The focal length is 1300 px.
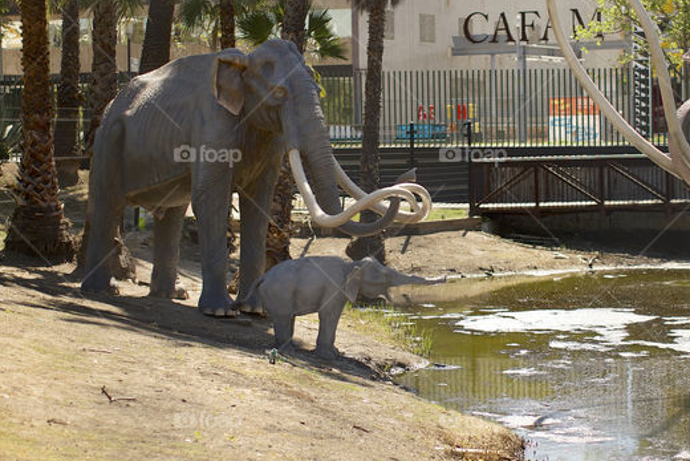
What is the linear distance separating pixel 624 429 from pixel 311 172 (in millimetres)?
3478

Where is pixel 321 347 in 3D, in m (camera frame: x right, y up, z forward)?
(-0.17, -0.87, 9.75)

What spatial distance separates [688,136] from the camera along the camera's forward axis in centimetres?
895

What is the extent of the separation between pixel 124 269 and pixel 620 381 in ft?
19.2

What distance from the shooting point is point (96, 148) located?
40.6 feet

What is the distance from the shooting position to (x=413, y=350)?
38.4 ft

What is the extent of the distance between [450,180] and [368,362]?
16923 mm

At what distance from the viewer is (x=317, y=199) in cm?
1026

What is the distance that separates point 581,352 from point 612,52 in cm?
4577

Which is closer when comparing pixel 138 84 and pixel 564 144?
pixel 138 84

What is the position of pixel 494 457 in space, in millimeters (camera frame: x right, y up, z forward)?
(820, -1246, 7156)

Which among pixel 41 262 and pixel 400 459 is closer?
pixel 400 459

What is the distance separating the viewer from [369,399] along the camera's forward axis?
8323mm

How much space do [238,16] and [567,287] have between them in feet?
29.4

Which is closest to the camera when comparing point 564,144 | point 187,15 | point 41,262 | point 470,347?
point 470,347

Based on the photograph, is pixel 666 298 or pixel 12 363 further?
pixel 666 298

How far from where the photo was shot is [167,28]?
23612mm

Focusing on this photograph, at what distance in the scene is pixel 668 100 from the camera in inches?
333

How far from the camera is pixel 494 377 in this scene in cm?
1030

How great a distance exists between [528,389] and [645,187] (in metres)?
11.9

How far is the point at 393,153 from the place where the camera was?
28837mm

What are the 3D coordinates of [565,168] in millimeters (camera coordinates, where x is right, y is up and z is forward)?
(3719, 1048, 21720)

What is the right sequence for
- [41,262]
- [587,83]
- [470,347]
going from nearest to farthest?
[587,83] < [470,347] < [41,262]
